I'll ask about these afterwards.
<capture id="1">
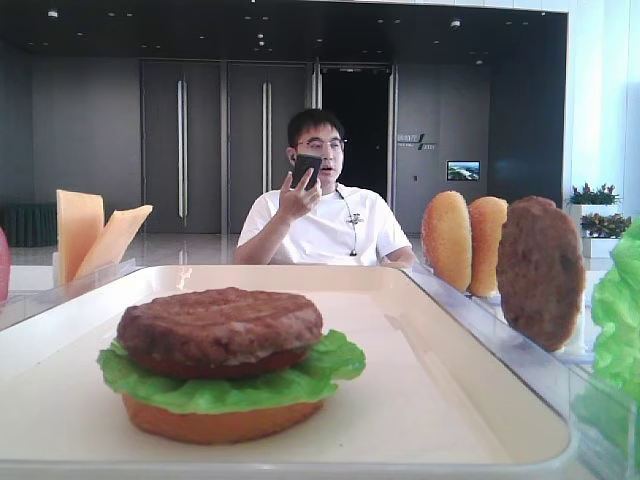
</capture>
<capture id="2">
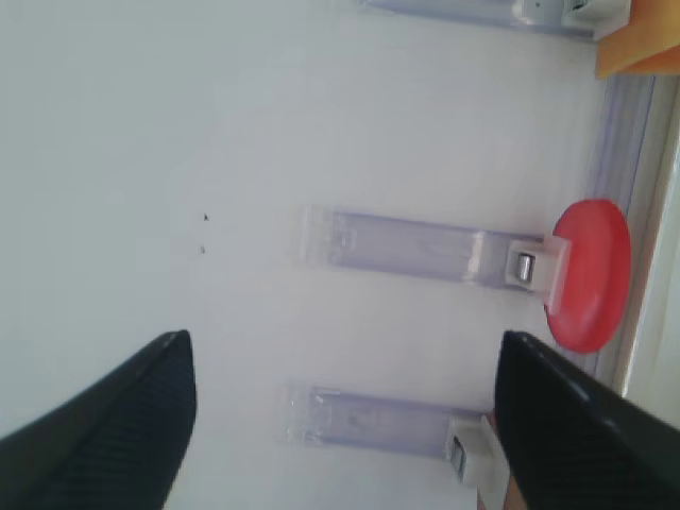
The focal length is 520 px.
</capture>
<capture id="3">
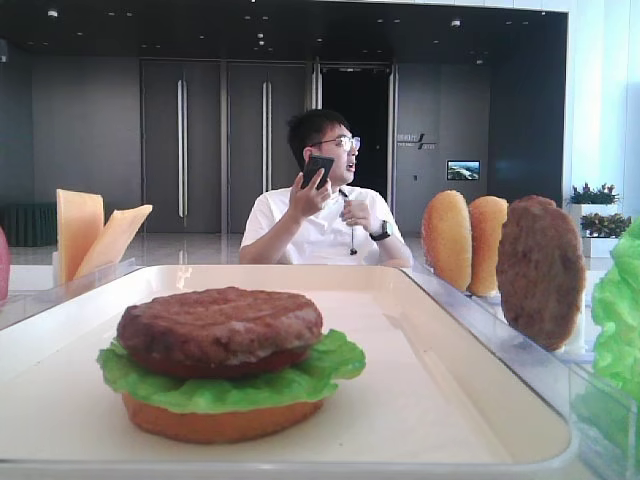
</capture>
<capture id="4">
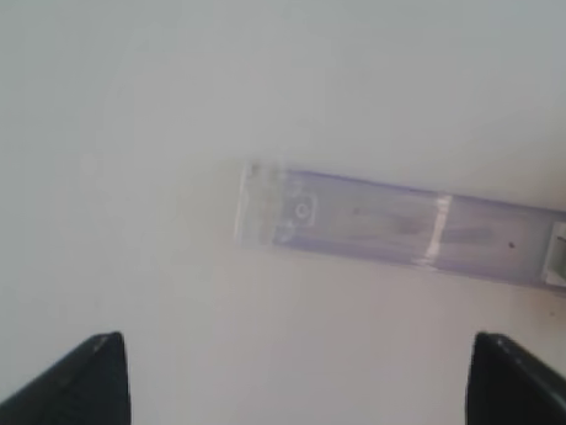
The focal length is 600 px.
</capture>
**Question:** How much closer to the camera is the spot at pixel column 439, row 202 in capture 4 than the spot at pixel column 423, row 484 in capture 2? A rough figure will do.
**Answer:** 8 cm.

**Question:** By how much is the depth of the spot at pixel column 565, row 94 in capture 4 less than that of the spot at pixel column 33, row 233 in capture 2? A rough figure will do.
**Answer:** 7 cm.

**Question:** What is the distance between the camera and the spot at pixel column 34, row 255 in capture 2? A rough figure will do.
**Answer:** Around 33 cm.

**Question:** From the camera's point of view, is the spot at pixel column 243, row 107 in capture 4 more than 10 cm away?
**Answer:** Yes.

